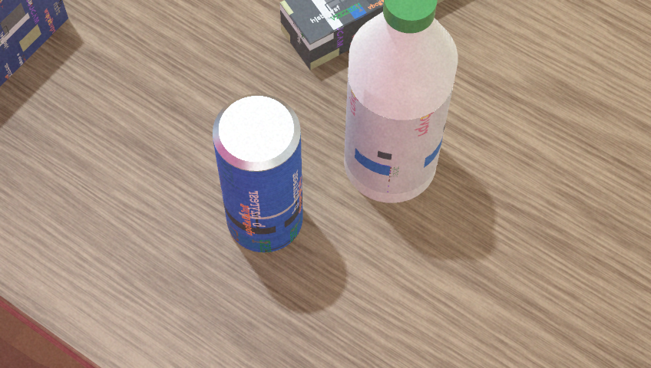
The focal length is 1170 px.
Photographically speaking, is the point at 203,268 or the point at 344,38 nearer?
the point at 203,268

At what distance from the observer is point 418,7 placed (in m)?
0.659

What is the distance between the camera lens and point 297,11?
85.4 cm

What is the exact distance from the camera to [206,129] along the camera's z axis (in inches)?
33.57

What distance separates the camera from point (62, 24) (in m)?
0.891

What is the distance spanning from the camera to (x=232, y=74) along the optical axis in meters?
0.873

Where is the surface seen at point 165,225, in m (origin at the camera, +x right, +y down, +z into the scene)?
(-0.112, 0.029, 0.819)

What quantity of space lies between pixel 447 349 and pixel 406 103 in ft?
0.593

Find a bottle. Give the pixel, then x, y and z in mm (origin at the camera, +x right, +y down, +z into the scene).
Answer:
(398, 100), at (43, -50, 701)

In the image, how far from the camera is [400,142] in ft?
2.447

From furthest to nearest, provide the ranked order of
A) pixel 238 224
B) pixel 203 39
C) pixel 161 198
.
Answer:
pixel 203 39 > pixel 161 198 > pixel 238 224

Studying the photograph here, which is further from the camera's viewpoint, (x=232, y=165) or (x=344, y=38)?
(x=344, y=38)

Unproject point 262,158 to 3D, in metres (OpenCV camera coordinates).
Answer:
(-0.037, -0.015, 0.692)

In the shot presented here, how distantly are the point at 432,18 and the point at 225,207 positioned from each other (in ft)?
0.662

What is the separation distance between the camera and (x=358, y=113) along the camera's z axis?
73.9 cm

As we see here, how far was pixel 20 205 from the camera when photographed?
32.48 inches

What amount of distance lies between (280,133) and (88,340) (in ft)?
0.674

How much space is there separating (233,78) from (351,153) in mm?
128
